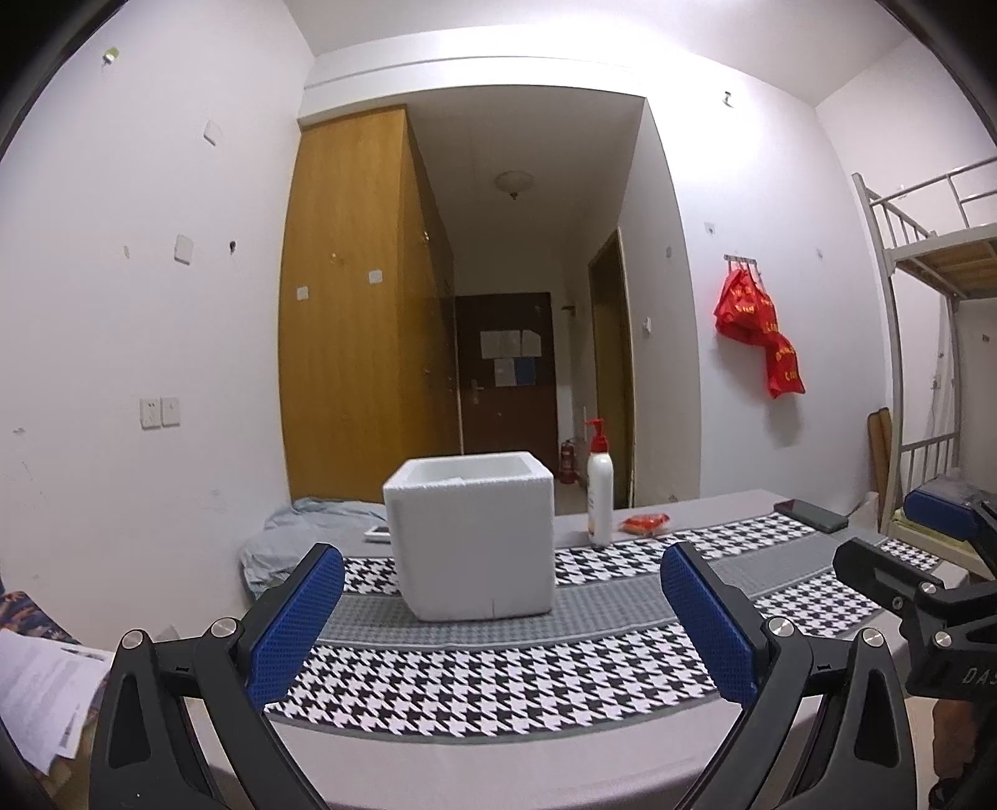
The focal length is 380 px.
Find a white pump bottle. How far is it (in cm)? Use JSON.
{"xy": [599, 486], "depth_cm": 56.4}
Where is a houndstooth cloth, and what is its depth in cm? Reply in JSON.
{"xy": [498, 660], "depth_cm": 31.9}
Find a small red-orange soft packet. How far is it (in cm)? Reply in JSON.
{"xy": [646, 523], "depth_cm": 59.4}
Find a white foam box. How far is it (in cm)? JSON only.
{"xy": [470, 536], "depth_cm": 37.4}
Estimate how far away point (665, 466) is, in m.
1.869
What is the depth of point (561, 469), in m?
4.037
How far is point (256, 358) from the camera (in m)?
1.326
